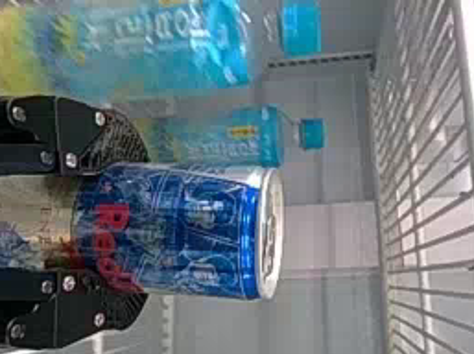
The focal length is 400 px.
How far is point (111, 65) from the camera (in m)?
0.232
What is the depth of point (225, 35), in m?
0.224
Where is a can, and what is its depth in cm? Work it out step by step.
Position in the image: (172, 227)
Endpoints: (109, 283), (113, 167)
Apparent size = √((113 − 109)² + (283 − 167)²) = 116 px
Real size ≈ 4.3 cm
Depth = focal length × real size / apparent size = 400 × 4.3 / 116 = 14.8 cm
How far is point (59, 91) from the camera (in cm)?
24.6
